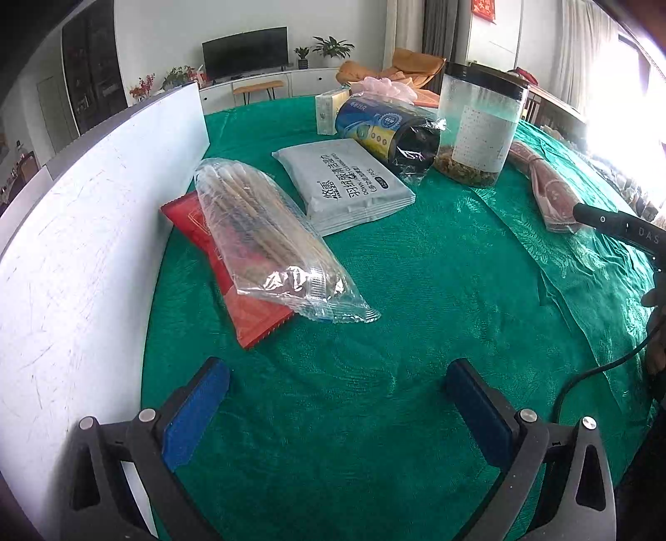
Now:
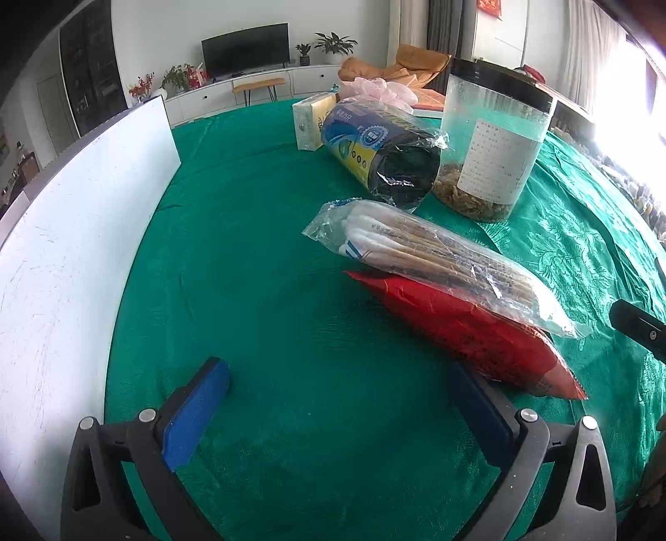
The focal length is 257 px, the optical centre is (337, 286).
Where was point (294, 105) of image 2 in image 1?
[316, 97]
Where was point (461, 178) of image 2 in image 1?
[454, 152]
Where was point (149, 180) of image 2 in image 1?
[188, 151]
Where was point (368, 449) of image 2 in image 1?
[404, 327]
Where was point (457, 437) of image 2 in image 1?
[473, 322]
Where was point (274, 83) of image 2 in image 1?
[272, 85]
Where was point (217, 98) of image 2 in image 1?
[217, 99]
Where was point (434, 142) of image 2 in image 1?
[436, 125]
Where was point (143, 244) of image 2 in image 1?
hidden
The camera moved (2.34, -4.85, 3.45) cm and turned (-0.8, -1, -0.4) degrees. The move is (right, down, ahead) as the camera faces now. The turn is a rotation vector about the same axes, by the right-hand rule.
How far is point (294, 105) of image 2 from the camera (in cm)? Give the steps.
Match in image 1: (316, 97)
Lens distortion: too large to triangulate
Depth: about 20.6 cm
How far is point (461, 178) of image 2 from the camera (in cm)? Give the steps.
Match in image 1: (454, 152)
Lens distortion: too large to triangulate
Depth: about 16.0 cm
